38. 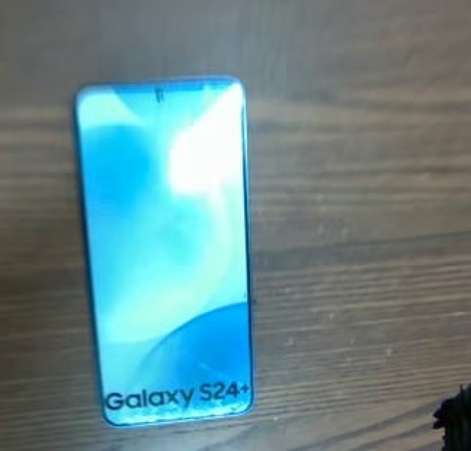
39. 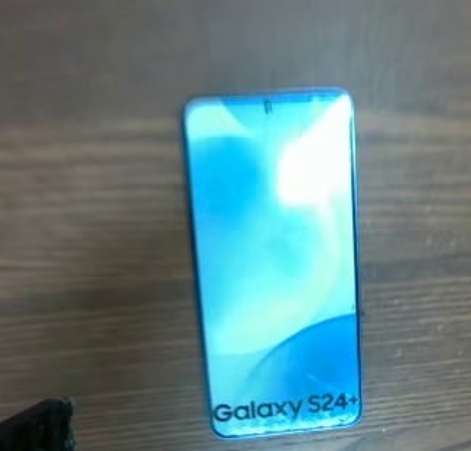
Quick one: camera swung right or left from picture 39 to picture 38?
right
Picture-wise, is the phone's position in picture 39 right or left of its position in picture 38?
right
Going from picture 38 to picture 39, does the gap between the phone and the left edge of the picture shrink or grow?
grow
